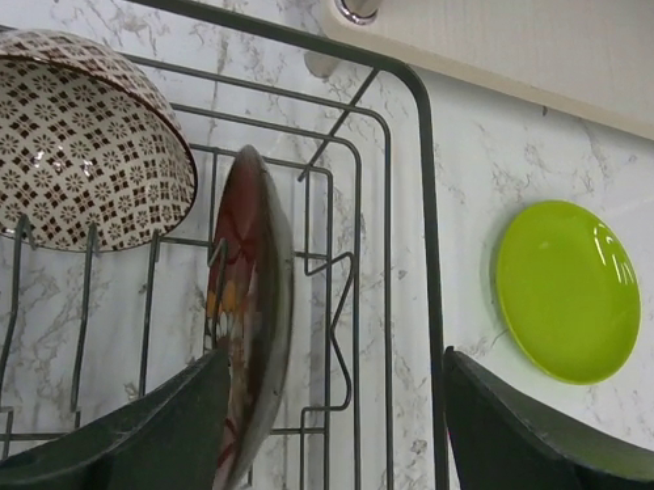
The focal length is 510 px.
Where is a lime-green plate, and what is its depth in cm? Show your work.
Pixel: (569, 298)
Edge pixels: (526, 208), (609, 375)
Apparent size = √((609 - 526)² + (375 - 208)²) = 186 px
Actual size ≈ 15.0 cm
Distance = focal length × actual size / apparent size = 510 × 15.0 / 186 = 41.1 cm
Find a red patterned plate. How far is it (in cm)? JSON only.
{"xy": [252, 320], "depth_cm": 20.4}
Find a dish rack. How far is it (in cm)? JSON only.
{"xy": [330, 252], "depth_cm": 34.7}
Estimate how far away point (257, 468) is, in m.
0.309
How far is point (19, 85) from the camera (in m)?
0.238
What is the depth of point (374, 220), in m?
0.375
